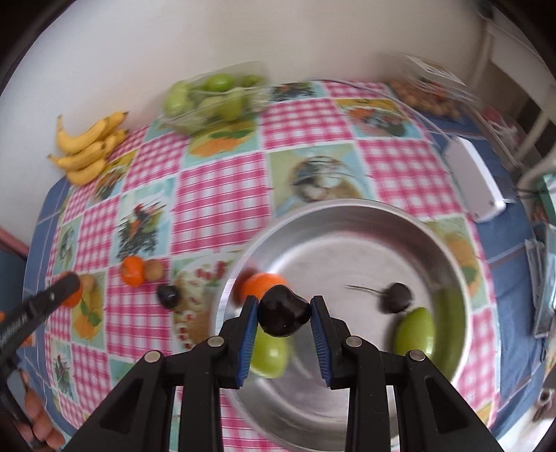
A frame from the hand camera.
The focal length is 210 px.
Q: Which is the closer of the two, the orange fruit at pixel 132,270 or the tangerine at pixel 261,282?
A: The tangerine.
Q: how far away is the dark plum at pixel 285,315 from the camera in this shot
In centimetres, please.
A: 11 cm.
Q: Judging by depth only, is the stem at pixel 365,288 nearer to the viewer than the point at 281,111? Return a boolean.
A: True
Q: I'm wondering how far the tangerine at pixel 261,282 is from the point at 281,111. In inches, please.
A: 11 in.
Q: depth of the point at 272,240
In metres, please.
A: 0.19 m.
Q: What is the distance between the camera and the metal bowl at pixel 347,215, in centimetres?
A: 19 cm.
